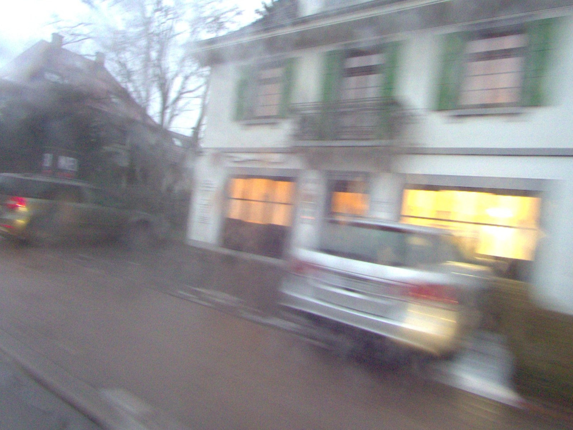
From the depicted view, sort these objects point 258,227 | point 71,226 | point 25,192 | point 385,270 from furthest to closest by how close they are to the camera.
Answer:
1. point 258,227
2. point 71,226
3. point 25,192
4. point 385,270

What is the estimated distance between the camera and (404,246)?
338cm

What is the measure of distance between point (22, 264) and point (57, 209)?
7.72 ft

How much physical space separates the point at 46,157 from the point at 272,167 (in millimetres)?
11098

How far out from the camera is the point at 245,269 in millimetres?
8719

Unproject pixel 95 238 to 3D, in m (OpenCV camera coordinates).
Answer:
(-5.04, 0.59, 9.63)

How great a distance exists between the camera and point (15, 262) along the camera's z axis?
272 inches

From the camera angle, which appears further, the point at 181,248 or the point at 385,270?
the point at 181,248

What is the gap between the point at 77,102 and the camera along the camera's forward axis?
17.6m

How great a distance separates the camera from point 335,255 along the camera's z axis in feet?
12.0

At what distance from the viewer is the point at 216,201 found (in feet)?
38.1

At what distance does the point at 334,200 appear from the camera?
9487mm

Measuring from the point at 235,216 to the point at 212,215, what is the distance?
3.03 ft

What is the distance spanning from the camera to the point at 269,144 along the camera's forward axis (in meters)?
10.5

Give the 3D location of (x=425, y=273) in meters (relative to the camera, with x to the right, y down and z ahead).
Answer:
(1.30, 0.53, 3.23)

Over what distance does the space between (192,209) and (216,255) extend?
7.44 ft

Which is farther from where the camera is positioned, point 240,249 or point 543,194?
point 240,249

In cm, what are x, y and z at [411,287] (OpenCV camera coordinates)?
(118, 65, 325)

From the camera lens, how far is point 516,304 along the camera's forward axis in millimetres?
3472

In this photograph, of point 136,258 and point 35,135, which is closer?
point 136,258

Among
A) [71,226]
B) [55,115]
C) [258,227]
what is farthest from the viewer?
[55,115]

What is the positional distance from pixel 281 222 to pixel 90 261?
486 centimetres

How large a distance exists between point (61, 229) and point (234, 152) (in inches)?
198
